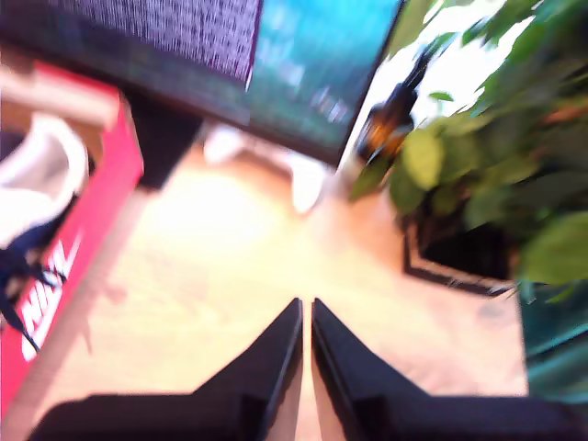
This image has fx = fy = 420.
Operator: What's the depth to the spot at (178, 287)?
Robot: Its depth is about 0.445 m.
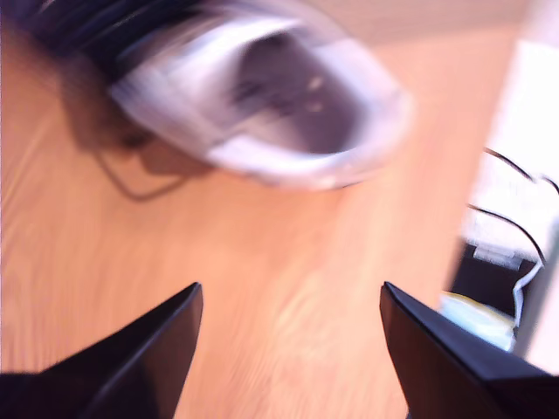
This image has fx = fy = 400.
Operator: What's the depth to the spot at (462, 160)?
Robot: Its depth is about 0.269 m.
